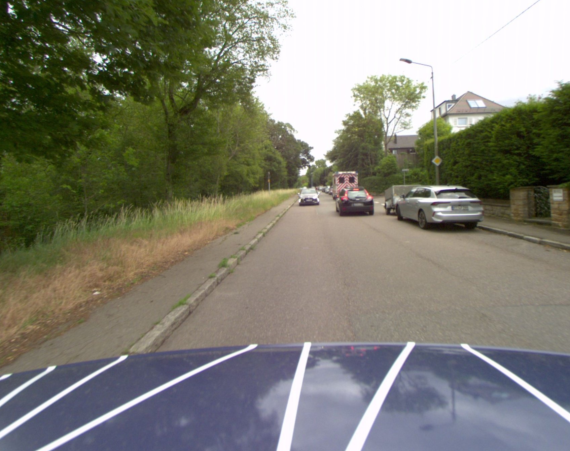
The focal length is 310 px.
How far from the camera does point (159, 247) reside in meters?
7.70

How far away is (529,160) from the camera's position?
945 centimetres

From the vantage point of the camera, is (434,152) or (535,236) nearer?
(535,236)

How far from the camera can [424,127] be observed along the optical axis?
33.3 m

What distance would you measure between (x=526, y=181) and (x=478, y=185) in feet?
7.93

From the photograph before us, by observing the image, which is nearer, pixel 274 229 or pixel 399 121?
pixel 274 229

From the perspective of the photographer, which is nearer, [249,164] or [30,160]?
[30,160]

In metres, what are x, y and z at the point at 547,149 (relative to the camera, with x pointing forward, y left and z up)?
(7.96, -7.54, 2.13)

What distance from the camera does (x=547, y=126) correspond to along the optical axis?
802 cm

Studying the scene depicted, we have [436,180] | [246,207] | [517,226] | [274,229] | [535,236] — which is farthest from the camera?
[246,207]

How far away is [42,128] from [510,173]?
42.1 ft

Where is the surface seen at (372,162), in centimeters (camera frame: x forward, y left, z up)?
(4002, -1213, 848)

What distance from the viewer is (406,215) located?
11.5 m

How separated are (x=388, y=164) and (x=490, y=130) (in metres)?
24.6

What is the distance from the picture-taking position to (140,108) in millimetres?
5775

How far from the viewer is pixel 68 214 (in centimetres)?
2028

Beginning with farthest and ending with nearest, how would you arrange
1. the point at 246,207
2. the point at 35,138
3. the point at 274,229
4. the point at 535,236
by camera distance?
the point at 246,207
the point at 274,229
the point at 535,236
the point at 35,138

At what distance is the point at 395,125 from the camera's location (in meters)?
34.2

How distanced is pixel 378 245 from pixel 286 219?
323 inches

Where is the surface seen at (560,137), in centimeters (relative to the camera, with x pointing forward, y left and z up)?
(751, -752, 234)

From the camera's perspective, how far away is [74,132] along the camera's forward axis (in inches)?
226

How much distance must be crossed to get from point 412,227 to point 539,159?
4508mm

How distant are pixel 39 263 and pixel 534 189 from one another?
1428 cm
